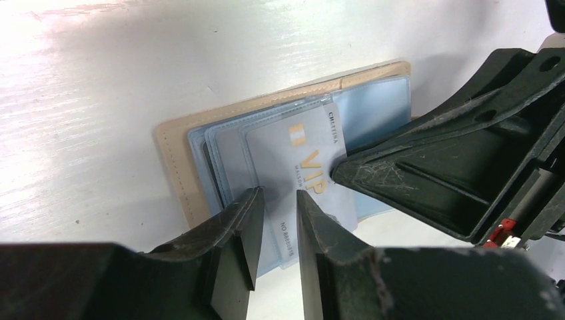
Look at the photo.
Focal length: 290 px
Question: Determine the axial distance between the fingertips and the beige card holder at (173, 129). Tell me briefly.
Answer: About 1.1 centimetres, forward only.

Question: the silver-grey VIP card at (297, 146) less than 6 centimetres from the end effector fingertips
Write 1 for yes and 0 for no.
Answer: 1

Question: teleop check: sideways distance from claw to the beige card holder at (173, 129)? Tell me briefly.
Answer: 4.6 centimetres to the left or so.

